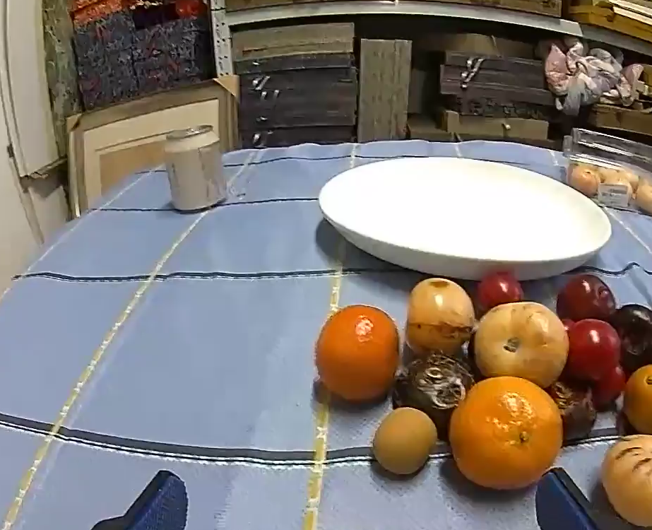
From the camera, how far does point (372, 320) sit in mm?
205

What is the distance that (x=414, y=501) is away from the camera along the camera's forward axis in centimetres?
16.0

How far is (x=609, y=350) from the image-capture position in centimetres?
17.4

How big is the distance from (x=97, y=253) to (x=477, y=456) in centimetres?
39.7

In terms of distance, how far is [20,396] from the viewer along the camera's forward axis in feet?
0.745

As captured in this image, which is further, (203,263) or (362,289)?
(203,263)

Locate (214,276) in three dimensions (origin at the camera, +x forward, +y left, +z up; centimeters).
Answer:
(34.0, 8.9, -0.7)

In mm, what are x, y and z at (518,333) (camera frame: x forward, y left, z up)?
(178, -85, -28)

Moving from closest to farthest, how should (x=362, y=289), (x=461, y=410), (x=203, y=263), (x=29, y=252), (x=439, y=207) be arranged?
(x=461, y=410) < (x=362, y=289) < (x=203, y=263) < (x=439, y=207) < (x=29, y=252)

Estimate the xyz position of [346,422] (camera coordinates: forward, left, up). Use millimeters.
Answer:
(202, -10, -77)

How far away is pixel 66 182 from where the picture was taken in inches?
57.00

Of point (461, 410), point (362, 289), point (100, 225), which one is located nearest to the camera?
point (461, 410)

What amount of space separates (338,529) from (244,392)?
0.097 metres

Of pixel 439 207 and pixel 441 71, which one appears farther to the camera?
pixel 441 71

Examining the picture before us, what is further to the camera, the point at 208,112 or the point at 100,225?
the point at 208,112

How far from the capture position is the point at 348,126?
4.664ft

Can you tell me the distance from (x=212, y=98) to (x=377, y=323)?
1.296 meters

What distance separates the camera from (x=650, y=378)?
16.4 cm

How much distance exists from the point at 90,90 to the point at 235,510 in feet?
5.677

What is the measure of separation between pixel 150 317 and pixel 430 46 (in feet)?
4.505

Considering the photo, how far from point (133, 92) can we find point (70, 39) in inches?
15.51

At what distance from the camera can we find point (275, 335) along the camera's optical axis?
0.269 metres

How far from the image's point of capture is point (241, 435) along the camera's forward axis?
199 mm
